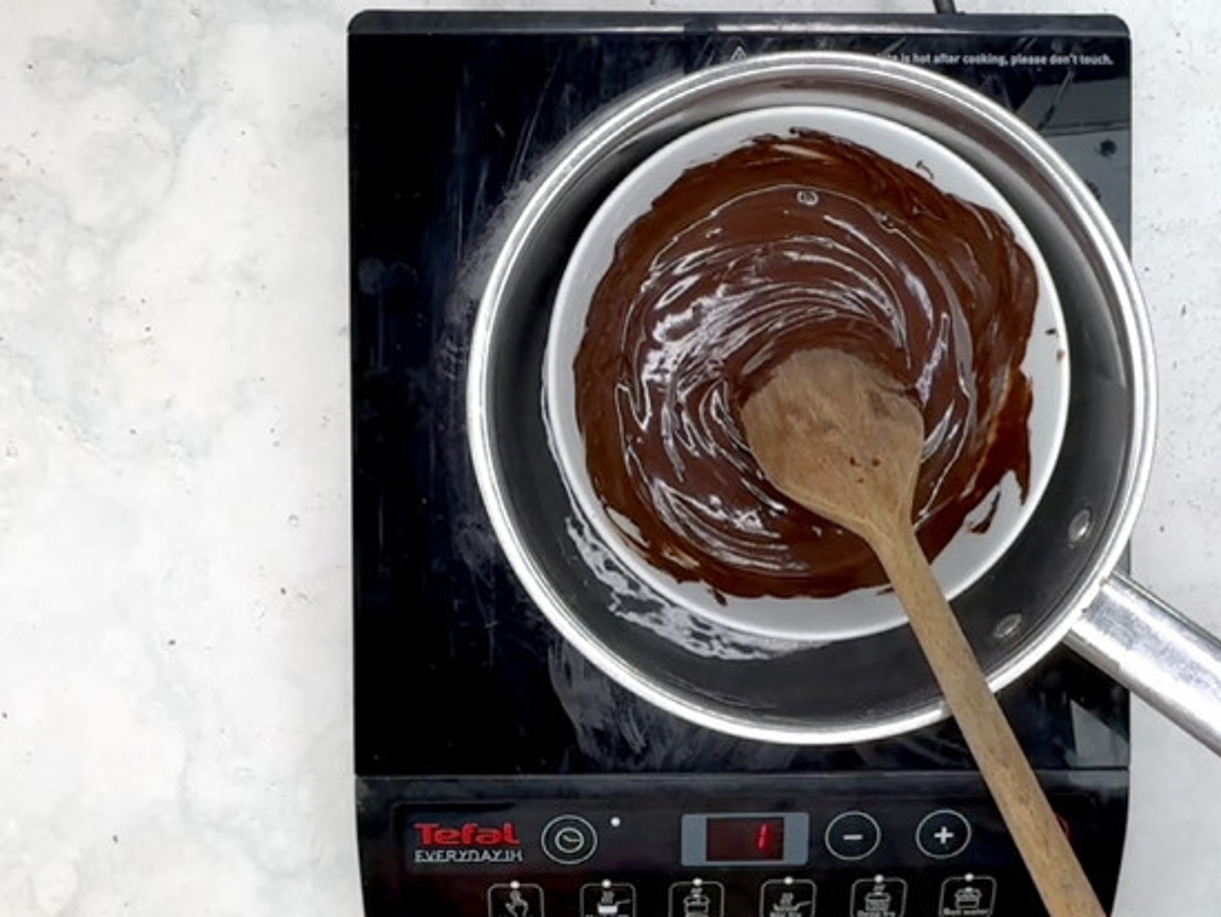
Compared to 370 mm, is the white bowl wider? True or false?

False

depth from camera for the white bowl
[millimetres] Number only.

814

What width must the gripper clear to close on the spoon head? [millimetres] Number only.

51

